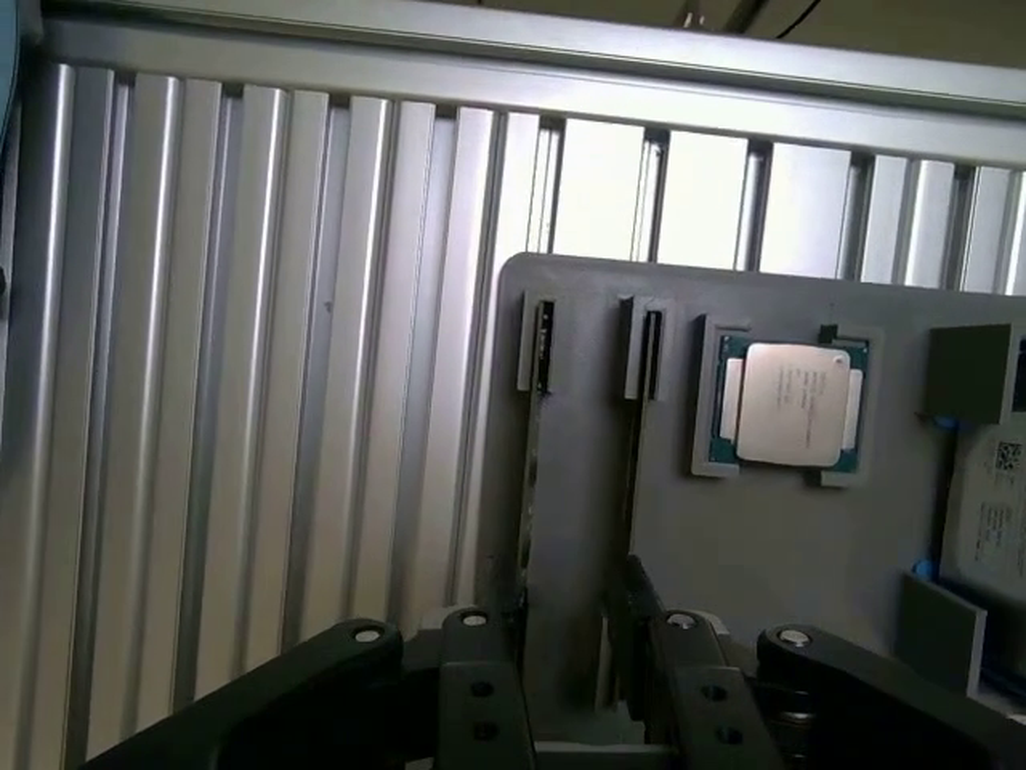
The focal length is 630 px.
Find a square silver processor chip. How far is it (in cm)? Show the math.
Position in the image: (792, 416)
Endpoints: (787, 463), (799, 345)
Size in pixels = √((799 - 787)² + (463 - 345)²) = 119 px
Actual size ≈ 4.2 cm
Distance = focal length · actual size / size in pixels = 630 · 4.2 / 119 = 22.2 cm
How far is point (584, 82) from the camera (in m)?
0.235
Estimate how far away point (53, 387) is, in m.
0.238
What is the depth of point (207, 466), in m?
0.241
